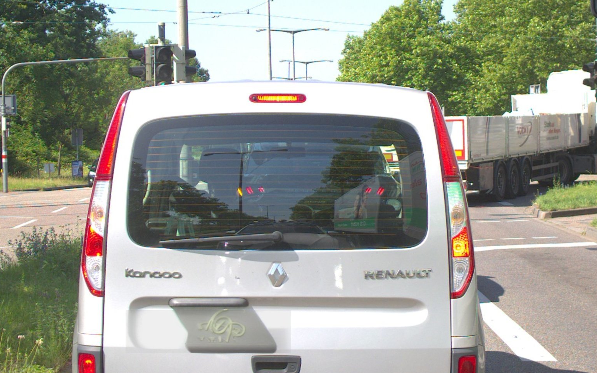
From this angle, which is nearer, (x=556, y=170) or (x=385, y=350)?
(x=385, y=350)

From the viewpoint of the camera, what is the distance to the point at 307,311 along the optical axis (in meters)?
5.31

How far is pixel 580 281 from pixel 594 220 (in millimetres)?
11712

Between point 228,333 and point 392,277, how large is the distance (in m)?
0.73

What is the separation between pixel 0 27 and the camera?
219 feet

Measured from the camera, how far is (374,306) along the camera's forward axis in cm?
530

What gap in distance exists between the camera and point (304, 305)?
208 inches

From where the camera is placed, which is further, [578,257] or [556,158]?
[556,158]

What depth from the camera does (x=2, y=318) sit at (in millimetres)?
9982

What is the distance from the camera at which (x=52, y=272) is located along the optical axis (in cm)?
1336

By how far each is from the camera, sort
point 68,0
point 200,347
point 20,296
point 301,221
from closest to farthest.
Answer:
point 200,347, point 301,221, point 20,296, point 68,0

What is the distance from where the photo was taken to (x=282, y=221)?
6.02m

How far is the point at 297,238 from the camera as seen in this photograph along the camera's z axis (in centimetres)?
533

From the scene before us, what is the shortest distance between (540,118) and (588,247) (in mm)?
16378

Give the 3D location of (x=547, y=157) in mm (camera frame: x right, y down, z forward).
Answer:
(7473, -857, 39789)

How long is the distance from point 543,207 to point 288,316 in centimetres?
2687

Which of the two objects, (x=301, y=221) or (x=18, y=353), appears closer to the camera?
(x=301, y=221)

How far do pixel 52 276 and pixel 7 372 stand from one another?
16.9 ft

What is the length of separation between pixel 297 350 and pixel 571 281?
34.0 ft

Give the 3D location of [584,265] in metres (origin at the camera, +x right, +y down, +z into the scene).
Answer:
(3.75, 1.02, 17.43)

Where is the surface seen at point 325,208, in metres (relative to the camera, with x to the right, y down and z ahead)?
(0.11, 0.09, 5.31)

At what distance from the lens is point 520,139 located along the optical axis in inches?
1359

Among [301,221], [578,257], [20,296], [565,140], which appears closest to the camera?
[301,221]
